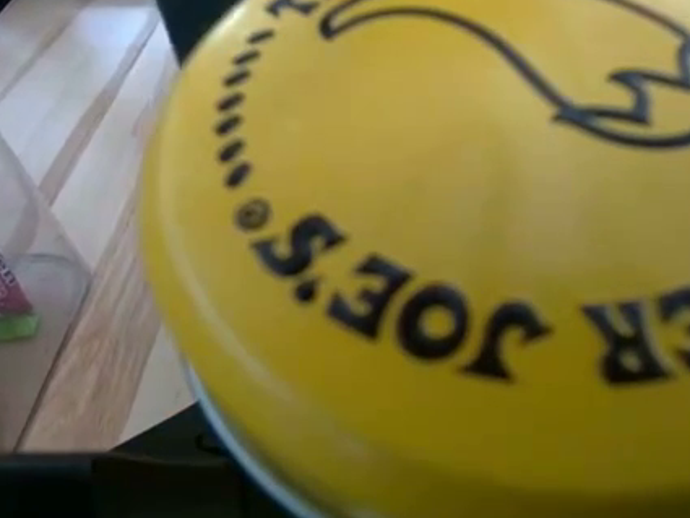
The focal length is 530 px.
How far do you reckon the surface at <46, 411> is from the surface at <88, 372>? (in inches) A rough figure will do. 1 inch
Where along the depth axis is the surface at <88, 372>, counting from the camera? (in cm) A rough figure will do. 25 centimeters
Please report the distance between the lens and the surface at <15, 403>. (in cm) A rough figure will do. 25 centimeters
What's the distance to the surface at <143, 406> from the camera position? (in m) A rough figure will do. 0.24 meters
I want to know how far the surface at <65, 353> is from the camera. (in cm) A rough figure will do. 26 centimeters
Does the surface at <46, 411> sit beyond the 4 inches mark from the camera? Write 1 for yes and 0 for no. 1
